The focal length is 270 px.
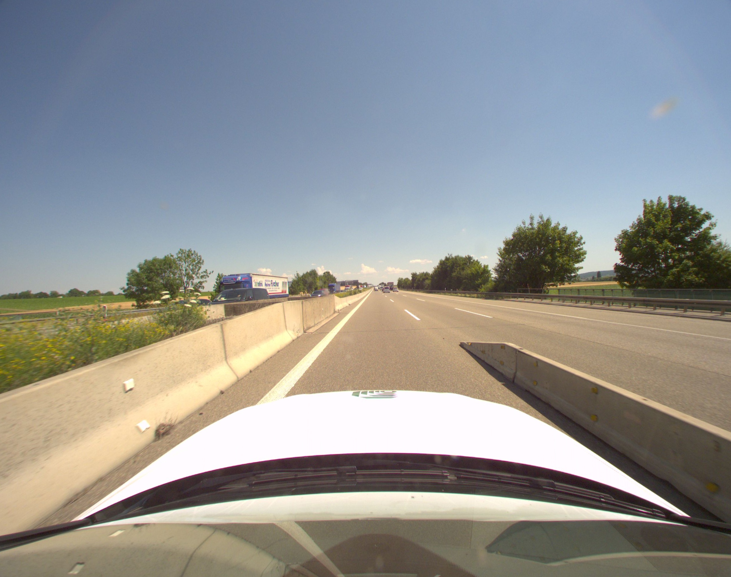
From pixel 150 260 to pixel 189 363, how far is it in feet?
127

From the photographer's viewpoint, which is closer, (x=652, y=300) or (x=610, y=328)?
(x=610, y=328)

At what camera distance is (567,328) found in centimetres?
977

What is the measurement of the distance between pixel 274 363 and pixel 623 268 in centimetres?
3209

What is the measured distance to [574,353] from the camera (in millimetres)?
6150

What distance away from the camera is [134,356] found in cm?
290

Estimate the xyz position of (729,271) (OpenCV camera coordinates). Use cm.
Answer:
(2600, -109, 1981)

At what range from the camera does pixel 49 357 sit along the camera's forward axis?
2622 millimetres

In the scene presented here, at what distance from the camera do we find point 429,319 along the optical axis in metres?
13.3

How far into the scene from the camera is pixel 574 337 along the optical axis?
789cm

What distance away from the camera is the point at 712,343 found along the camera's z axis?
22.6ft

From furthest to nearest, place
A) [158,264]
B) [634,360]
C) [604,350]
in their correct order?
[158,264]
[604,350]
[634,360]

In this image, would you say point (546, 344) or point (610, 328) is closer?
point (546, 344)

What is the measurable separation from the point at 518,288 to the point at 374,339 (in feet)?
84.6

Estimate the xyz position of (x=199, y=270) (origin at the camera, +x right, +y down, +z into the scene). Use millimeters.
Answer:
(-24448, -2385, 39020)

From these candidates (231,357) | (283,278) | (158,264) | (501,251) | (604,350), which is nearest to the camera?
(231,357)

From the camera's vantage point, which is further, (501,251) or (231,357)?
(501,251)

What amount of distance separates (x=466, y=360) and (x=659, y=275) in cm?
2818

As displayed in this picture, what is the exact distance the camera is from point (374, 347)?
720 cm

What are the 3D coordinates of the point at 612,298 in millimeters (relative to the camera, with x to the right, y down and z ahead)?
(14143, 668, 15993)

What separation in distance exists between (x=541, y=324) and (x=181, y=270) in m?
43.3

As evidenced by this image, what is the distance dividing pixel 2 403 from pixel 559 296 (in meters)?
25.2

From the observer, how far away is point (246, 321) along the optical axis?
5.54 m
